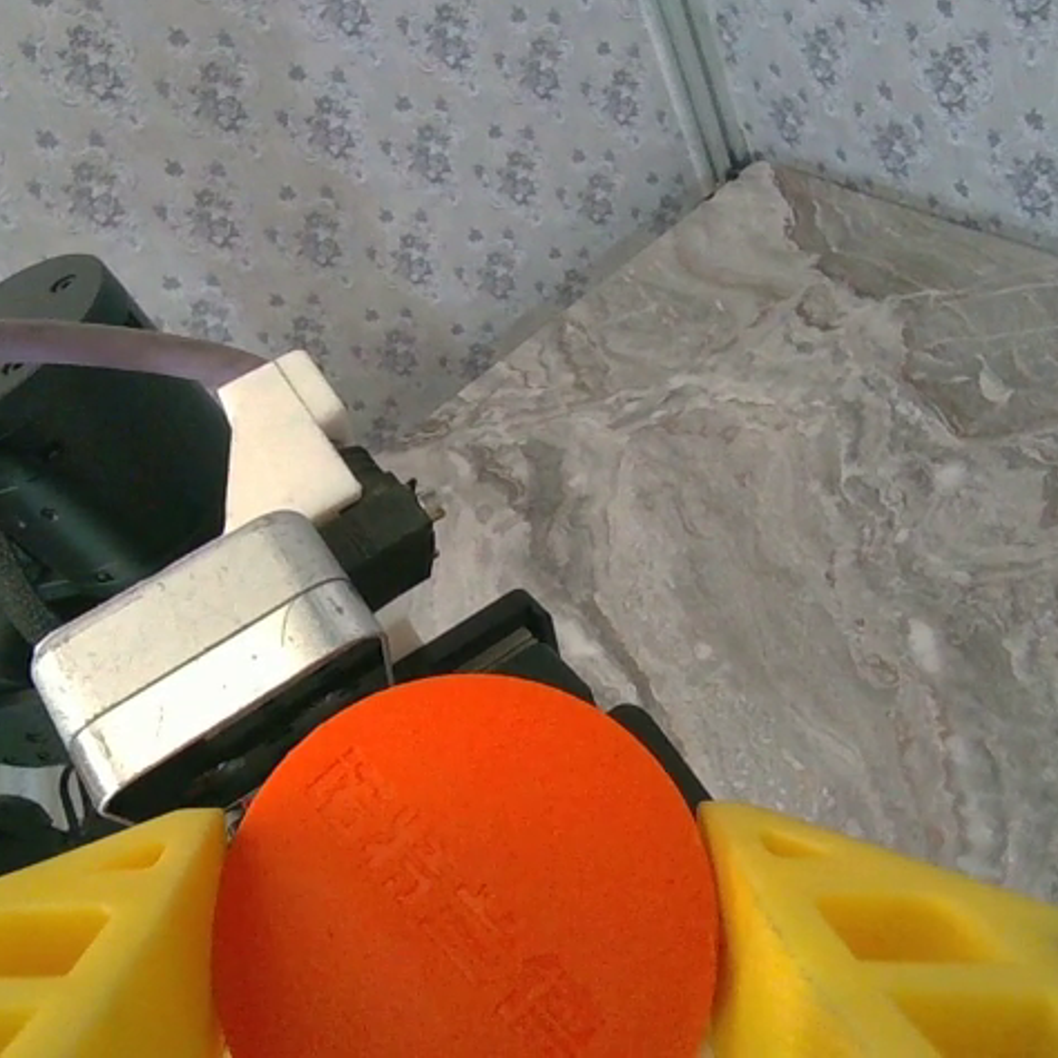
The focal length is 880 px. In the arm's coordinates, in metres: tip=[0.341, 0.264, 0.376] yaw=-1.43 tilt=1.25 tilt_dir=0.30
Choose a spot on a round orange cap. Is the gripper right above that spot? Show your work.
Round orange cap: pixel (467, 880)
Going straight down, the gripper lands at: (463, 853)
Offset right in the image ≈ 0.005 m
Offset up in the image ≈ -0.008 m
Image right, in the arm's axes = (cos(yaw), sin(yaw)) = (cos(-1.43), sin(-1.43)) = (0.140, -0.990)
Image up, in the arm's axes = (-sin(yaw), cos(yaw)) = (0.990, 0.140)
Move = offset right × image right + offset up × image up = 0.005 × (0.140, -0.990) + (-0.008) × (0.990, 0.140) = (-0.007, -0.006) m
Goal = tip + move = (0.341, 0.264) + (-0.007, -0.006) = (0.334, 0.258) m
Length of the move = √((-0.007)² + (-0.006)²) = 0.009 m
Lined up (within 0.02 m)? 0.009 < 0.02, so yes
